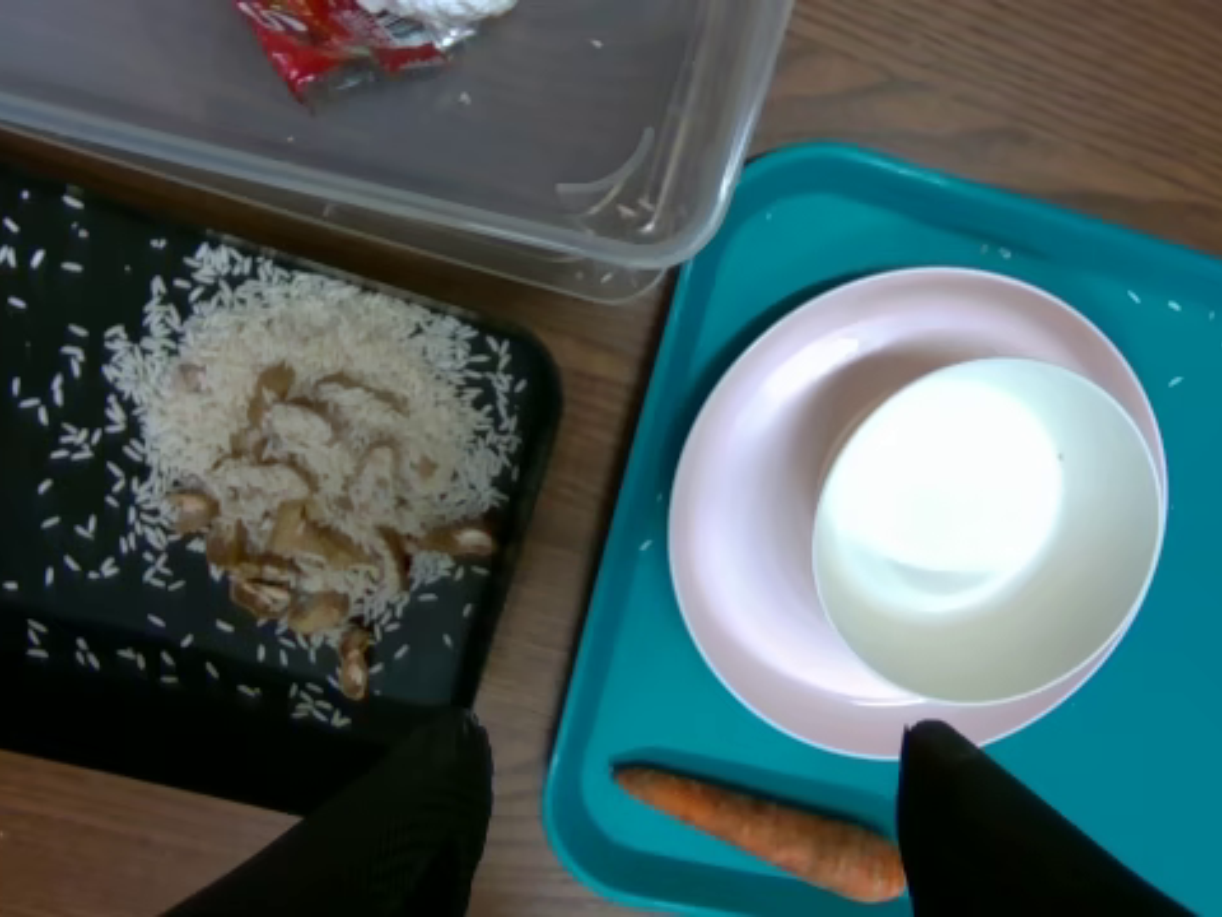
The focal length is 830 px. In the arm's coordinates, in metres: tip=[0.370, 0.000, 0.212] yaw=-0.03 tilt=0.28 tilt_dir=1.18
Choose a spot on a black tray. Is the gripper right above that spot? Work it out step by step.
Black tray: pixel (212, 739)
Going straight down, the gripper lands at: (637, 445)
Error right in the picture ≈ -0.163 m
Error up in the picture ≈ -0.115 m
Picture right, in the arm's axes = (cos(yaw), sin(yaw)) = (cos(-0.03), sin(-0.03)) = (1.000, -0.030)
Picture up, in the arm's axes = (-sin(yaw), cos(yaw)) = (0.030, 1.000)
Move = error right · picture right + error up · picture up = -0.163 · (1.000, -0.030) + (-0.115) · (0.030, 1.000) = (-0.166, -0.110) m
Goal = tip + move = (0.370, 0.000) + (-0.166, -0.110) = (0.204, -0.110) m
Length of the move = √((-0.166)² + (-0.110)²) = 0.199 m
Lined up (within 0.02 m)? 0.199 ≥ 0.02, so no
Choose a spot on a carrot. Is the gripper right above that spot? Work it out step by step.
Carrot: pixel (823, 849)
Going straight down, the gripper lands at: (637, 445)
Error right in the picture ≈ 0.072 m
Error up in the picture ≈ -0.161 m
Picture right, in the arm's axes = (cos(yaw), sin(yaw)) = (cos(-0.03), sin(-0.03)) = (1.000, -0.030)
Picture up, in the arm's axes = (-sin(yaw), cos(yaw)) = (0.030, 1.000)
Move = error right · picture right + error up · picture up = 0.072 · (1.000, -0.030) + (-0.161) · (0.030, 1.000) = (0.067, -0.163) m
Goal = tip + move = (0.370, 0.000) + (0.067, -0.163) = (0.437, -0.163) m
Length of the move = √(0.067² + (-0.163)²) = 0.176 m
Lined up (within 0.02 m)? 0.176 ≥ 0.02, so no
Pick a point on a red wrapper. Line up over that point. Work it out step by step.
Red wrapper: pixel (334, 47)
Going straight down, the gripper lands at: (637, 445)
Error right in the picture ≈ -0.086 m
Error up in the picture ≈ 0.120 m
Picture right, in the arm's axes = (cos(yaw), sin(yaw)) = (cos(-0.03), sin(-0.03)) = (1.000, -0.030)
Picture up, in the arm's axes = (-sin(yaw), cos(yaw)) = (0.030, 1.000)
Move = error right · picture right + error up · picture up = -0.086 · (1.000, -0.030) + 0.120 · (0.030, 1.000) = (-0.082, 0.123) m
Goal = tip + move = (0.370, 0.000) + (-0.082, 0.123) = (0.288, 0.123) m
Length of the move = √((-0.082)² + 0.123²) = 0.148 m
Already lined up (within 0.02 m)? 0.148 ≥ 0.02, so no
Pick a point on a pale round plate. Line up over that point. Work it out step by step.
Pale round plate: pixel (907, 322)
Going straight down, the gripper lands at: (637, 445)
Error right in the picture ≈ 0.096 m
Error up in the picture ≈ 0.044 m
Picture right, in the arm's axes = (cos(yaw), sin(yaw)) = (cos(-0.03), sin(-0.03)) = (1.000, -0.030)
Picture up, in the arm's axes = (-sin(yaw), cos(yaw)) = (0.030, 1.000)
Move = error right · picture right + error up · picture up = 0.096 · (1.000, -0.030) + 0.044 · (0.030, 1.000) = (0.097, 0.041) m
Goal = tip + move = (0.370, 0.000) + (0.097, 0.041) = (0.467, 0.041) m
Length of the move = √(0.097² + 0.041²) = 0.105 m
Already lined up (within 0.02 m)? 0.105 ≥ 0.02, so no
